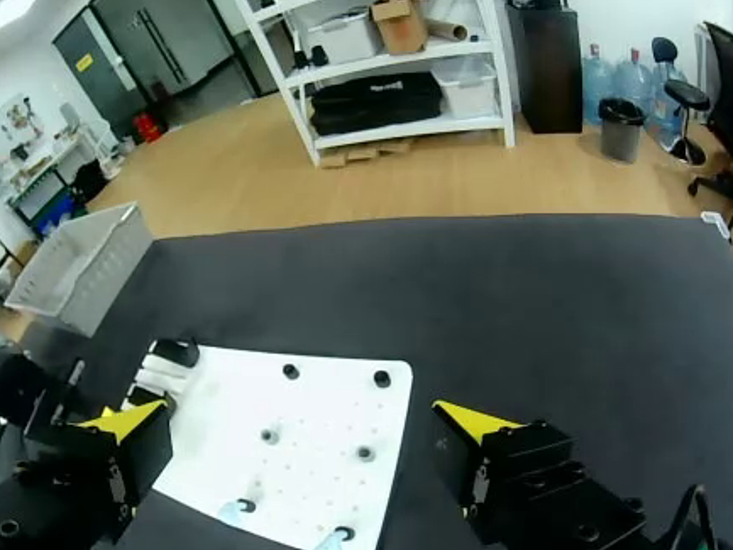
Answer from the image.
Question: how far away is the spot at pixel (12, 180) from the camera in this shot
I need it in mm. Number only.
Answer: 2437

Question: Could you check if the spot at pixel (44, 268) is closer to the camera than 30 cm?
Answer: no

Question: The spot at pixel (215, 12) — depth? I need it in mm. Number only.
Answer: 2687

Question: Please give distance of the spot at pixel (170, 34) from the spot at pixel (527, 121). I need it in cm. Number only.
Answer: 369.9

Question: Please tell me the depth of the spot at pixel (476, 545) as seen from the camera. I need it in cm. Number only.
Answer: 17.9

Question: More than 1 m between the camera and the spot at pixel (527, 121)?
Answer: yes

